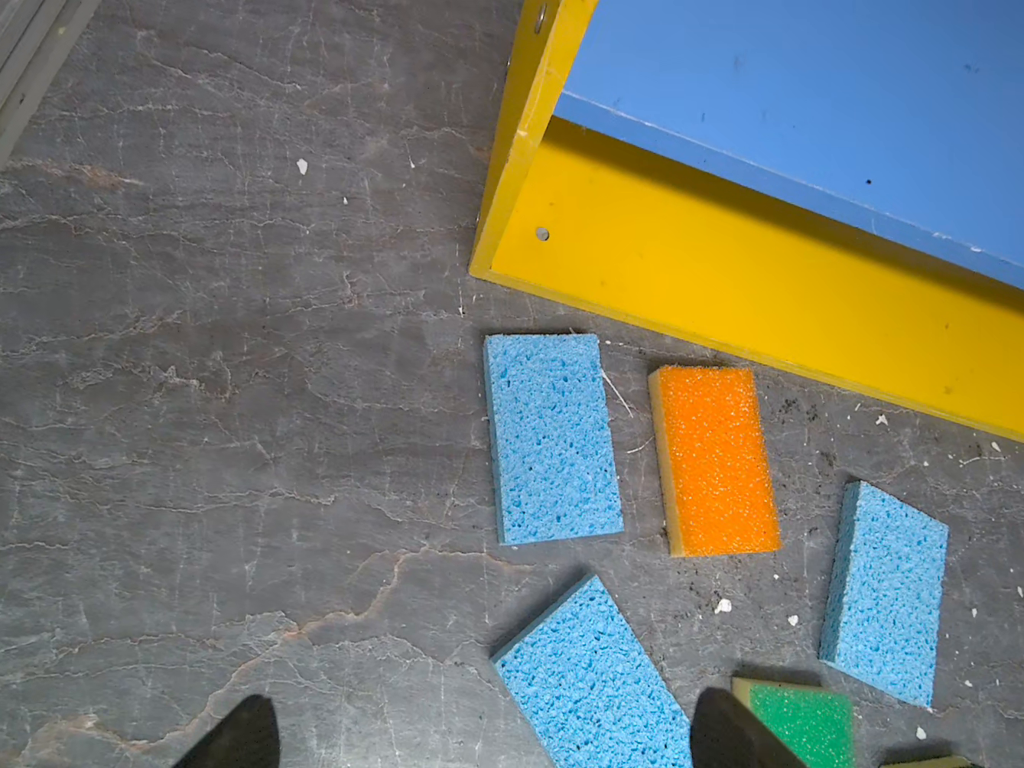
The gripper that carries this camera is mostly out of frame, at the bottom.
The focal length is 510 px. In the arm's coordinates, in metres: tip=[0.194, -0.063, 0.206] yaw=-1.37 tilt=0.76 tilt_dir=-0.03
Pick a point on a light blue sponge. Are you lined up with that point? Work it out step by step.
Light blue sponge: pixel (879, 642)
Where the gripper would land, going straight down: (404, 636)
Error right in the picture ≈ 0.304 m
Error up in the picture ≈ -0.011 m
Picture right, in the arm's axes = (cos(yaw), sin(yaw)) = (cos(-1.37), sin(-1.37)) = (0.199, -0.980)
Picture up, in the arm's axes = (-sin(yaw), cos(yaw)) = (0.980, 0.199)
Move = error right × picture right + error up × picture up = 0.304 × (0.199, -0.980) + (-0.011) × (0.980, 0.199) = (0.050, -0.300) m
New position = tip + move = (0.194, -0.063) + (0.050, -0.300) = (0.244, -0.363) m
Distance to move = √(0.050² + (-0.300)²) = 0.304 m
Lined up (within 0.02 m)? 0.304 ≥ 0.02, so no
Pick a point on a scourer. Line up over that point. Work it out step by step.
Scourer: pixel (705, 399)
Where the gripper would land, going straight down: (404, 636)
Error right in the picture ≈ 0.189 m
Error up in the picture ≈ 0.133 m
Picture right, in the arm's axes = (cos(yaw), sin(yaw)) = (cos(-1.37), sin(-1.37)) = (0.199, -0.980)
Picture up, in the arm's axes = (-sin(yaw), cos(yaw)) = (0.980, 0.199)
Move = error right × picture right + error up × picture up = 0.189 × (0.199, -0.980) + 0.133 × (0.980, 0.199) = (0.168, -0.159) m
New position = tip + move = (0.194, -0.063) + (0.168, -0.159) = (0.362, -0.222) m
Distance to move = √(0.168² + (-0.159)²) = 0.231 m
Lined up before moving (within 0.02 m)? 0.231 ≥ 0.02, so no
